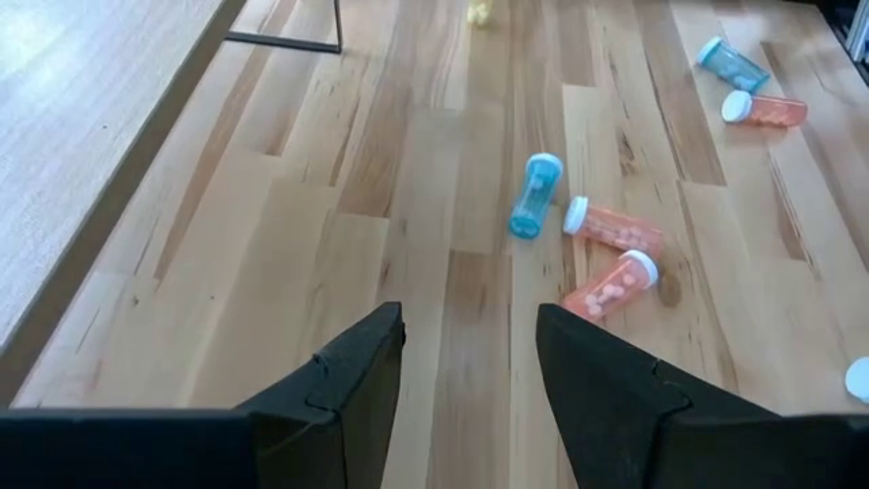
If something struck the white-capped pink bottle @ (x=619, y=284) on its right as seen in the photo, would the white-capped pink bottle @ (x=619, y=284) move toward the edge or the middle of the frame?

The middle

In image coordinates where y increases downward, which object has the bigger y value: the white-capped pink bottle @ (x=619, y=284) or the blue bottle @ (x=545, y=169)?

The white-capped pink bottle

